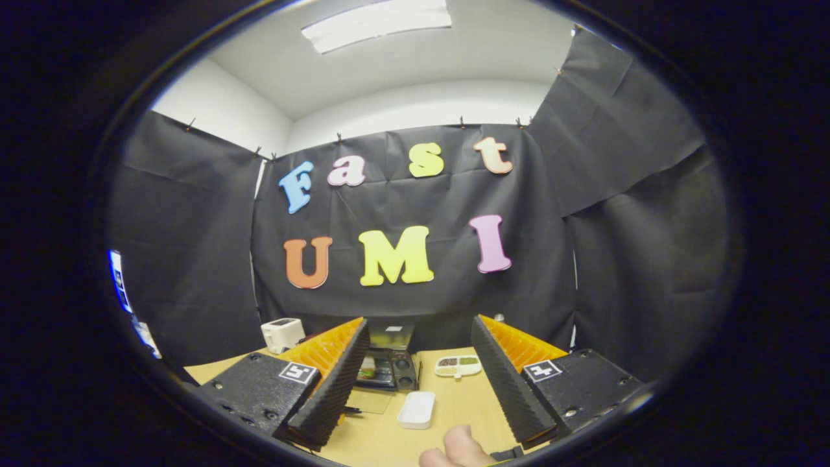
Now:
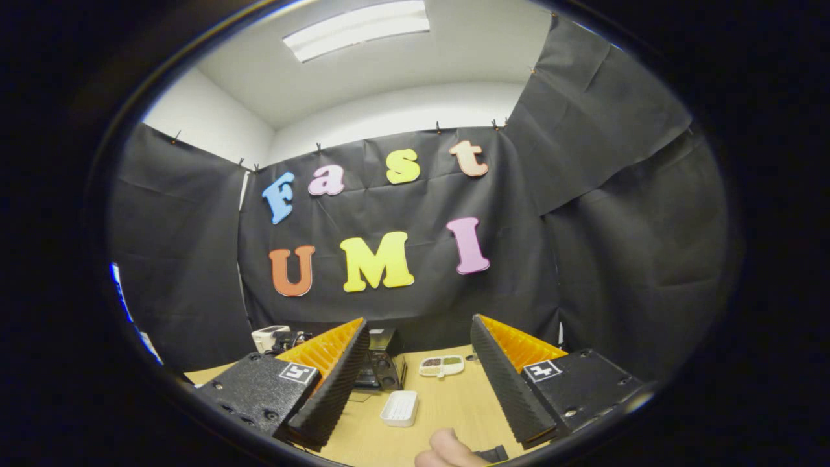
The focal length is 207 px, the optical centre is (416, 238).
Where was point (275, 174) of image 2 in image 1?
[293, 163]
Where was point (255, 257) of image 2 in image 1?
[269, 247]
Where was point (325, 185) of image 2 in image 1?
[345, 176]
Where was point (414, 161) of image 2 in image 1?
[437, 155]
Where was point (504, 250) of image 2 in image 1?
[526, 249]
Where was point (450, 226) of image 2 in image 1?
[473, 222]
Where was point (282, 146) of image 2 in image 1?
[300, 135]
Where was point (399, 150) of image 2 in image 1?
[422, 143]
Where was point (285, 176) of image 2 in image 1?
[304, 166]
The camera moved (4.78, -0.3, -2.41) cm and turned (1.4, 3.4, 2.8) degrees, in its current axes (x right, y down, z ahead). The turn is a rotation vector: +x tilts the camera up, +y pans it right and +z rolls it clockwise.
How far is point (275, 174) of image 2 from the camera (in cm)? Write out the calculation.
In image 1: (293, 163)
Lens distortion: too large to triangulate
Depth: about 103.0 cm
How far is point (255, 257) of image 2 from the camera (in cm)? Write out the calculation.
In image 1: (269, 247)
Lens distortion: too large to triangulate
Depth: about 88.9 cm
